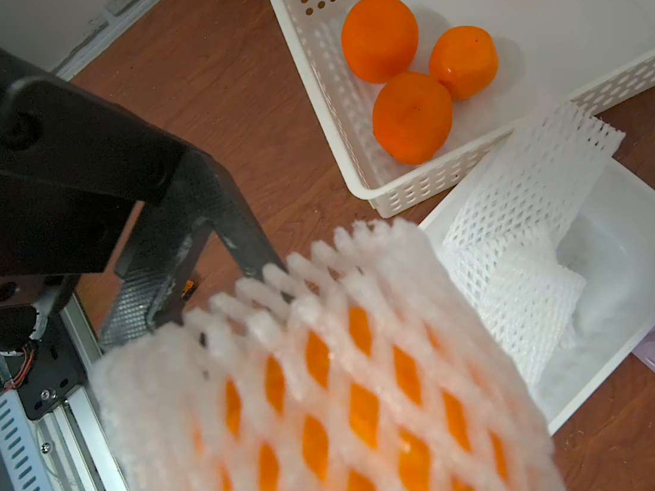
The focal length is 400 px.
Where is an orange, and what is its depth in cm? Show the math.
Pixel: (379, 31)
Endpoints: (345, 57), (414, 17)
Size in pixels = √((414 − 345)² + (57 − 17)²) = 80 px
Physical size ≈ 7.2 cm
Distance from the camera = focal length × physical size ÷ size in pixels = 400 × 7.2 ÷ 80 = 36.0 cm
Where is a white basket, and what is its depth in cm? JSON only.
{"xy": [600, 23], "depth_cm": 37.6}
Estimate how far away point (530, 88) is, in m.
0.378
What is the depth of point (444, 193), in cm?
37.7
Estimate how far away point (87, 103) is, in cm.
9.2
